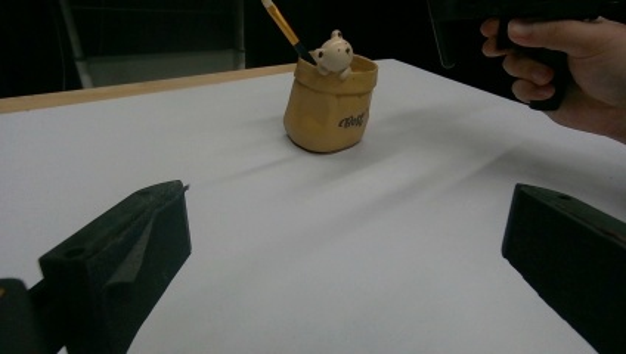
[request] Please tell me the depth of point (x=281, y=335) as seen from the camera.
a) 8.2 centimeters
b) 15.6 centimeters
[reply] b
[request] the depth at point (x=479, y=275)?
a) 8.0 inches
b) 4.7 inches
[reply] a
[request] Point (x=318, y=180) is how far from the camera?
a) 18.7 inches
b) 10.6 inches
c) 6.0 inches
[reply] b
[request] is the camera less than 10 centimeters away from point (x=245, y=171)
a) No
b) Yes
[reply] a
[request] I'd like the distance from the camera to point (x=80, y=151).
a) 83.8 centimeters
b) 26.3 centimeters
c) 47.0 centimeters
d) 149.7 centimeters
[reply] b
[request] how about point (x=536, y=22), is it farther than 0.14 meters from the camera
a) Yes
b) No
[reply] a
